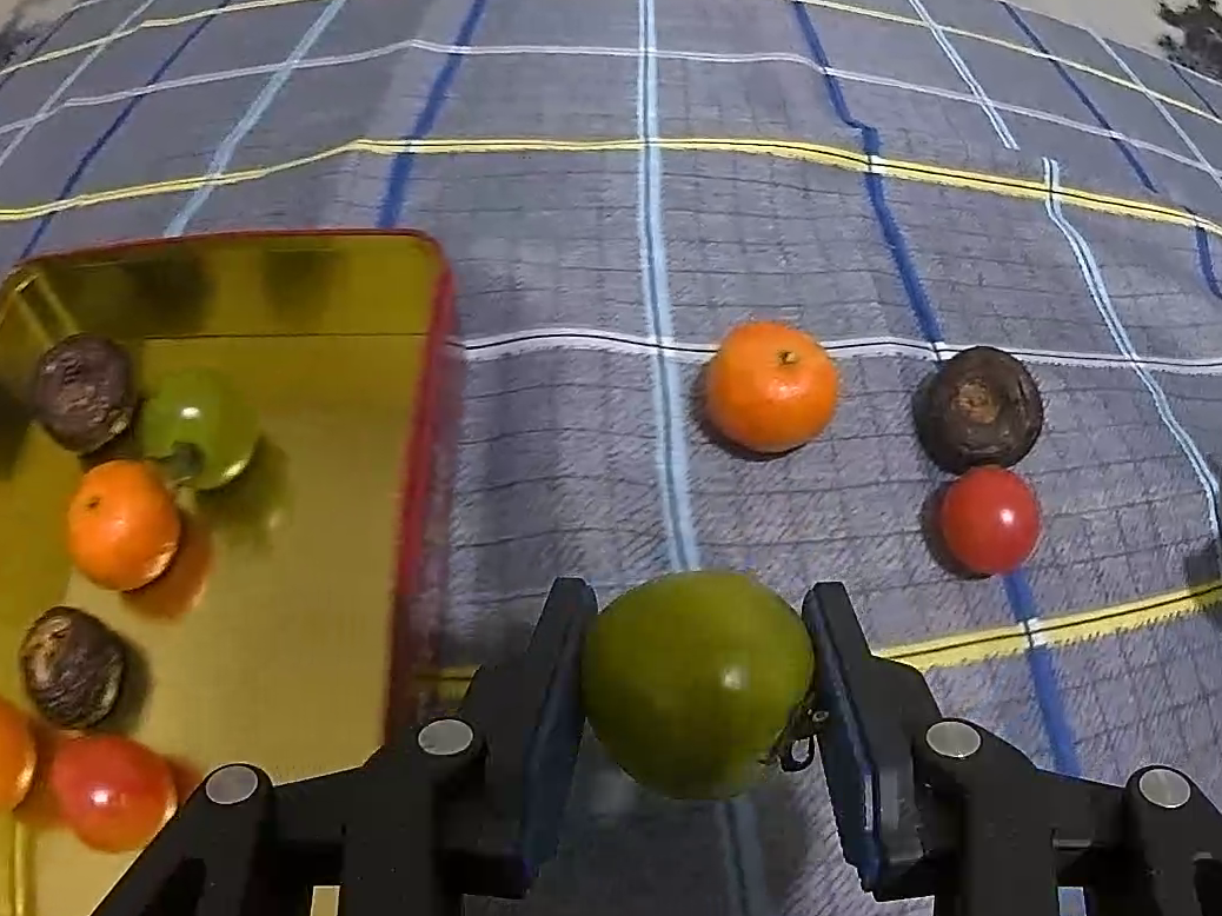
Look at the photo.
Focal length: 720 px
### More than 2 cm wide: is that true of the orange near x=771, y=385?
yep

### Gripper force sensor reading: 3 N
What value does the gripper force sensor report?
The gripper force sensor reports 3 N.

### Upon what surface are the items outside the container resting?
They are resting on a grey cloth.

### From the camera's point of view, which is nearer: the plaid tablecloth near x=1103, y=276 or the orange near x=771, y=385? Tell me briefly.
the orange

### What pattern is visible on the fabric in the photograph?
Plaid, with crossing coloured stripes

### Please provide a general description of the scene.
A black gripper holds a round green object above a cloth-covered surface. To the left is a yellow container with a red rim, holding several round orange, red, green and dark brown items. An orange item, a dark brown item and a red item lie on the cloth to the right.

